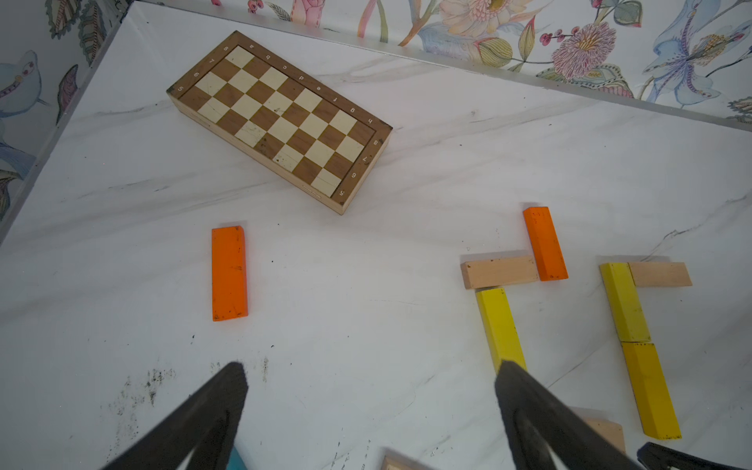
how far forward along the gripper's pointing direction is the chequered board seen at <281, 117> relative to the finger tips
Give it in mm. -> Approximately 272 mm
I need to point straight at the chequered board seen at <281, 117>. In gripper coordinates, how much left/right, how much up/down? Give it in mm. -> 108 mm to the left, then 57 mm up
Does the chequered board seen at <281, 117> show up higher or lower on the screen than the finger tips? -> Higher
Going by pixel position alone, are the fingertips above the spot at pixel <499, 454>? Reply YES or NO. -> YES
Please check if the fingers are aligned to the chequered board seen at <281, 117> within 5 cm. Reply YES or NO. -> NO
